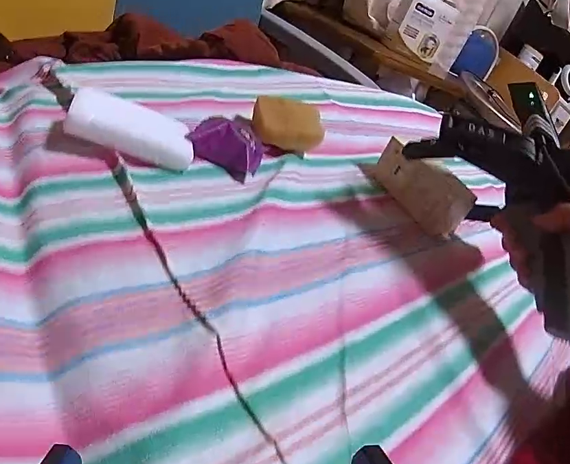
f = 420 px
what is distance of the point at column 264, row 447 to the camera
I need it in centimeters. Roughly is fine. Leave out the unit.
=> 17
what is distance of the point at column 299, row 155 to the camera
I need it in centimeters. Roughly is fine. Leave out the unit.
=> 40
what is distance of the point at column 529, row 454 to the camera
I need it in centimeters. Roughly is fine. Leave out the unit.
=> 22
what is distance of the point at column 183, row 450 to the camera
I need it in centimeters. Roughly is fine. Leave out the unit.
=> 15
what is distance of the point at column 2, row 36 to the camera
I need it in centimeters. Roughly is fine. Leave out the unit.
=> 48
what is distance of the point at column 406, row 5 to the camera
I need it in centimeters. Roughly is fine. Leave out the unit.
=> 106
